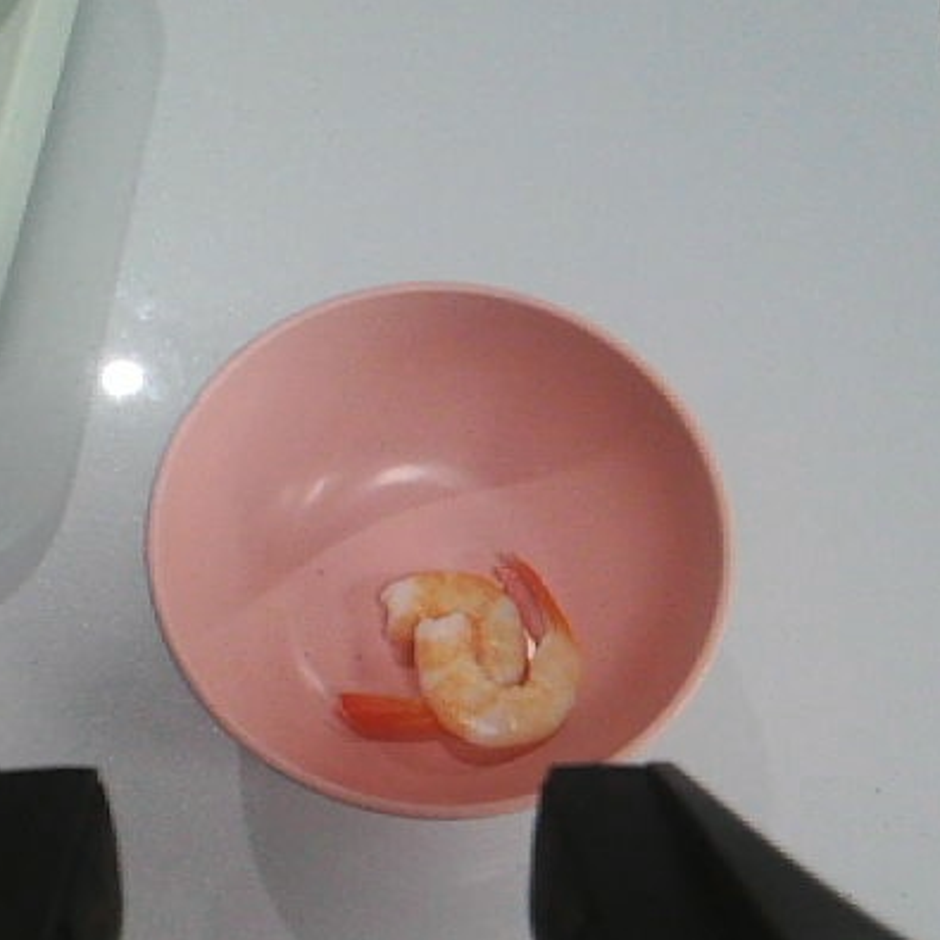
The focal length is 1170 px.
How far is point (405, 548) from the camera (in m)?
0.32
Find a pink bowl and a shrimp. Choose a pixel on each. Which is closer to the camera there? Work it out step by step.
Pink bowl: at (403, 429), depth ~ 32.1 cm
Shrimp: at (486, 710), depth ~ 29.1 cm
Compare the depths: 29.1 < 32.1
Closer: shrimp
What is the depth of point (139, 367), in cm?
36.3
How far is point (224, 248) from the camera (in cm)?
38.0
